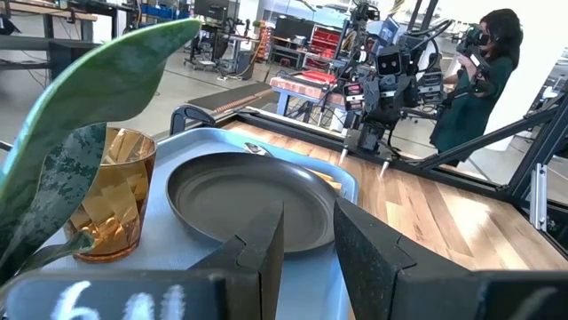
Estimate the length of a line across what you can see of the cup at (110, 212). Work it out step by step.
Physical size ≈ 13.1 cm
Endpoints: (89, 262), (145, 135)
Apparent size = sqrt((145 - 89)^2 + (262 - 135)^2) = 139 px
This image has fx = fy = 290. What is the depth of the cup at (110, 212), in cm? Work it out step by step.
Depth = focal length * physical size / apparent size = 290 * 13.1 / 139 = 27.3 cm
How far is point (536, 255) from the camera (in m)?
0.489
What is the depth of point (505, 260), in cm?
44.9
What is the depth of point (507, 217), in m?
0.610
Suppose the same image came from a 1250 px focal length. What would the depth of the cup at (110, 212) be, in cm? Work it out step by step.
Depth = focal length * physical size / apparent size = 1250 * 13.1 / 139 = 117.8 cm
